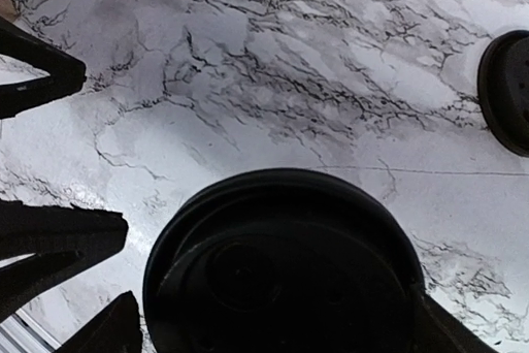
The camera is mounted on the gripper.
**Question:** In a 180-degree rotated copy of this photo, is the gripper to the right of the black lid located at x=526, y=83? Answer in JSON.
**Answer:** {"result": "yes"}

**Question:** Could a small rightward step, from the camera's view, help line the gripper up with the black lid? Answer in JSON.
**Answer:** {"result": "yes"}

